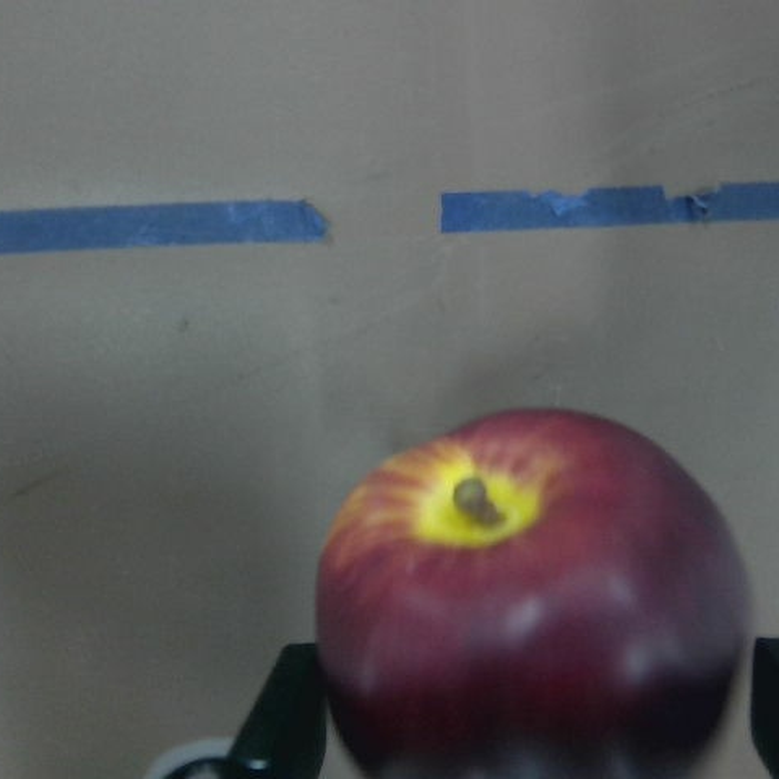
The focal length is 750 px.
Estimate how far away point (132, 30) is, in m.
0.172
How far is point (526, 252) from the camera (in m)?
0.194
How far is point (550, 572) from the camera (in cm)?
15.6
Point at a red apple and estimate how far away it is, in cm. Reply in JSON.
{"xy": [533, 593], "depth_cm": 15.4}
